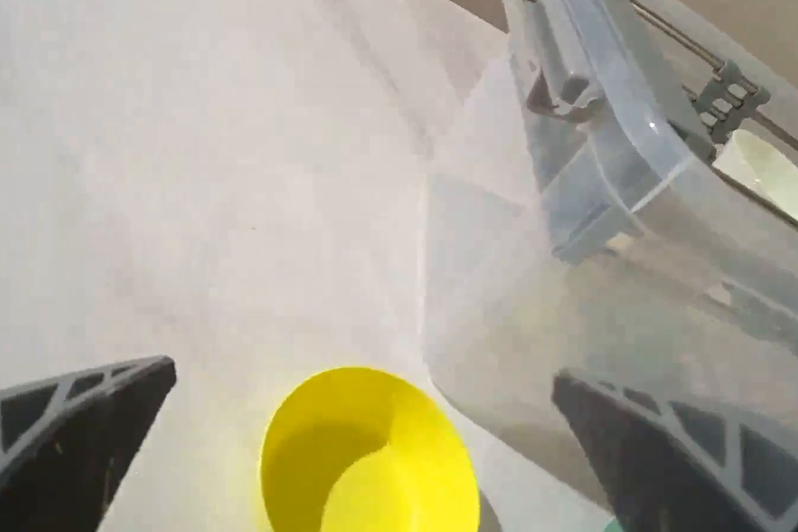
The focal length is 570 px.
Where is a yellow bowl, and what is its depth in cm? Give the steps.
Pixel: (367, 478)
Edge pixels: (259, 490), (478, 490)
Span in pixels = 478 - 259 = 219 px
Real span ~ 11.3 cm
Distance = focal length * real span / span in pixels = 570 * 11.3 / 219 = 29.4 cm
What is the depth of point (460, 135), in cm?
45.9
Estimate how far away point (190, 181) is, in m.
0.398
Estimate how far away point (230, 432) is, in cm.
30.0
